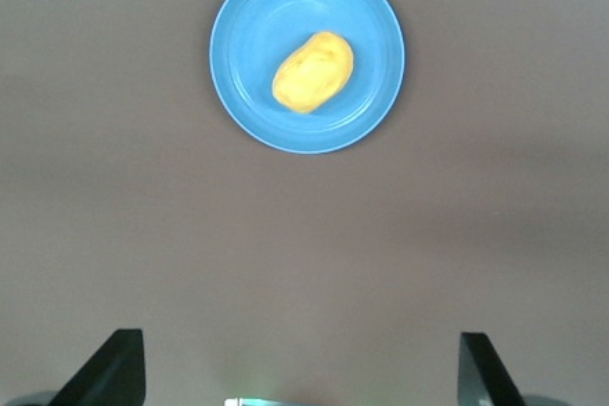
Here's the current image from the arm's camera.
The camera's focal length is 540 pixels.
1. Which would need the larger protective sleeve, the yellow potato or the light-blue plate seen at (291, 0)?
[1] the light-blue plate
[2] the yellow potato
1
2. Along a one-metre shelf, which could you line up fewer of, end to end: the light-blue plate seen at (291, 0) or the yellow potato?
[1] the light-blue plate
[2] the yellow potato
1
